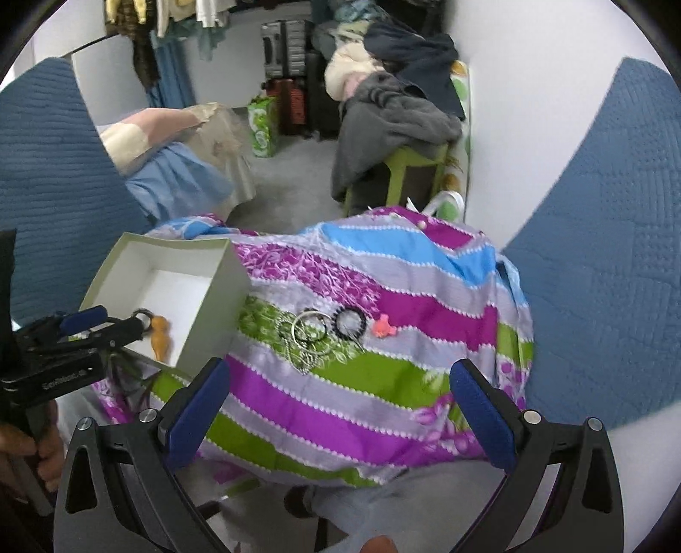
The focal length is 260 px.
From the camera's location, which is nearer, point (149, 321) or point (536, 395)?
point (536, 395)

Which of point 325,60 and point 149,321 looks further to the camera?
point 325,60

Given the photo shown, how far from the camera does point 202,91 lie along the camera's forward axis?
177.3 cm

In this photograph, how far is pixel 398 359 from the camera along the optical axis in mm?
339

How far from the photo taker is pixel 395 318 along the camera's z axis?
38.5 centimetres

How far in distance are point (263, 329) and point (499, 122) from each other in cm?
77.4

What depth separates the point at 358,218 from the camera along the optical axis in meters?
0.498

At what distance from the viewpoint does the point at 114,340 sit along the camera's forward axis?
13.4 cm

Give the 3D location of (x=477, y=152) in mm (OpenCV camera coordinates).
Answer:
(451, -411, 710)

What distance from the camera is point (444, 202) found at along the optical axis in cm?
63.8

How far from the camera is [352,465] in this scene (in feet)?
0.843

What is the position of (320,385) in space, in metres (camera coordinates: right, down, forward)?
(-0.026, 0.143, 0.325)

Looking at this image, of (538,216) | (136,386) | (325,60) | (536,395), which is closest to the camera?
(536,395)

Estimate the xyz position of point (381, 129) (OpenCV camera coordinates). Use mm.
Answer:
(111, -397, 623)

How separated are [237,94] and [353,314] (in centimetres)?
245.4

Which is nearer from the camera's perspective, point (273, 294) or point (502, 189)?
point (273, 294)

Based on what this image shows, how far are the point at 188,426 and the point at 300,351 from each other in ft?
0.954

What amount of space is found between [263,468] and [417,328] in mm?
289

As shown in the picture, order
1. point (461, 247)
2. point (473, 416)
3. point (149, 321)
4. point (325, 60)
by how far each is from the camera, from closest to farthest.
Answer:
point (473, 416) → point (149, 321) → point (461, 247) → point (325, 60)

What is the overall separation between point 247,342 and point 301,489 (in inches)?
18.19

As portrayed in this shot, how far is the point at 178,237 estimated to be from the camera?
444 millimetres

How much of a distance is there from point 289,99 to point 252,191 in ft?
2.818

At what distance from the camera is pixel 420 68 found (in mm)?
706
